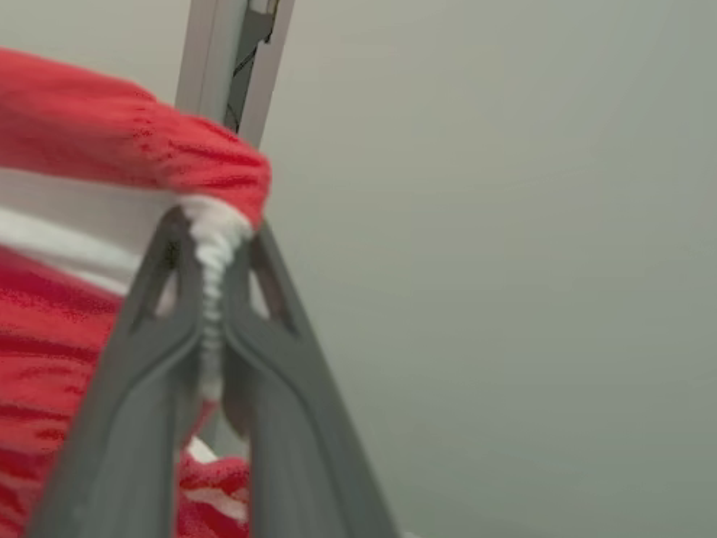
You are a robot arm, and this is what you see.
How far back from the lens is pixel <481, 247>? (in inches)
20.7
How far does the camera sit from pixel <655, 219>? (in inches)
19.7
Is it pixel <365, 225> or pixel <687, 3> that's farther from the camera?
pixel <365, 225>
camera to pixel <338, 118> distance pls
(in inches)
19.6
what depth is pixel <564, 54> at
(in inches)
18.2
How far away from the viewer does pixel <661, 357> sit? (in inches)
21.3
